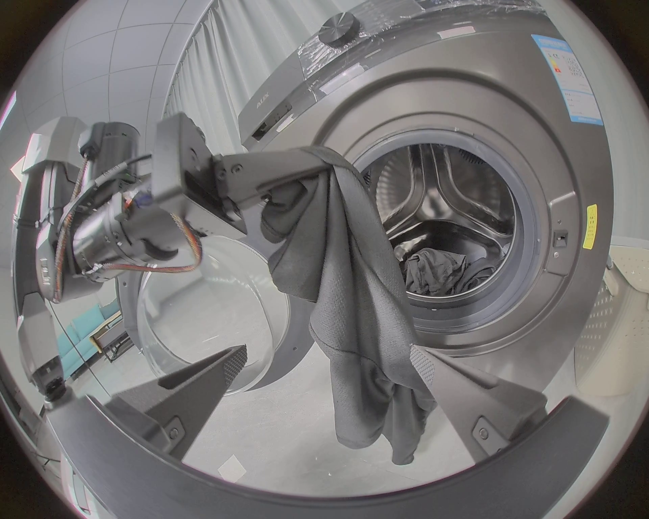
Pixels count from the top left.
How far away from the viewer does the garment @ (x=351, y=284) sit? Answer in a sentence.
Judging by eye, the garment @ (x=351, y=284) is 12.1 cm from the camera.
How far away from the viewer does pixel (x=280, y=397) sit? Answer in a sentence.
Judging by eye, pixel (x=280, y=397) is 54.4 cm from the camera.
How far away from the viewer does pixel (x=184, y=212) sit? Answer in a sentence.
Judging by eye, pixel (x=184, y=212) is 6.9 cm from the camera.
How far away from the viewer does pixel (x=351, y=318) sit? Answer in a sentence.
Judging by eye, pixel (x=351, y=318) is 12.0 cm from the camera.
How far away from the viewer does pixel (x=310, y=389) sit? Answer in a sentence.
Judging by eye, pixel (x=310, y=389) is 54.9 cm from the camera.
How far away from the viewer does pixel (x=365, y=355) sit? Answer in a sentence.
Judging by eye, pixel (x=365, y=355) is 13.3 cm from the camera.
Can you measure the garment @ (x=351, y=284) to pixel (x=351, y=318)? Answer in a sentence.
distance from the garment @ (x=351, y=284) to pixel (x=351, y=318) is roughly 2.4 cm
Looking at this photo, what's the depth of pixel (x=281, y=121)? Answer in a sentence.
From the viewpoint of this photo, pixel (x=281, y=121) is 25.8 cm away.
